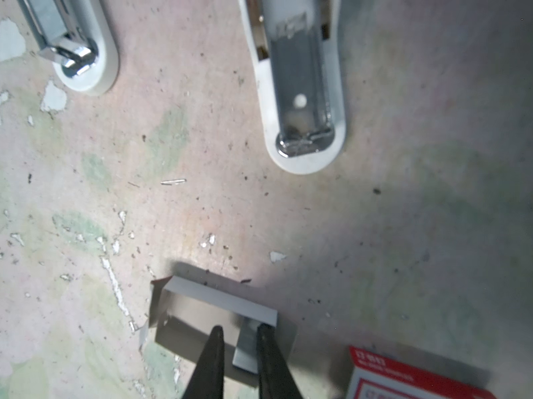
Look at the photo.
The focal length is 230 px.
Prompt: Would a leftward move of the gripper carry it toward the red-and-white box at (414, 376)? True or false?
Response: False.

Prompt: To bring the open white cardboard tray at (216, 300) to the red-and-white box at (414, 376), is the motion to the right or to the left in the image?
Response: Right.

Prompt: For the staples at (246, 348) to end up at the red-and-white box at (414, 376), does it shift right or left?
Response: Right.

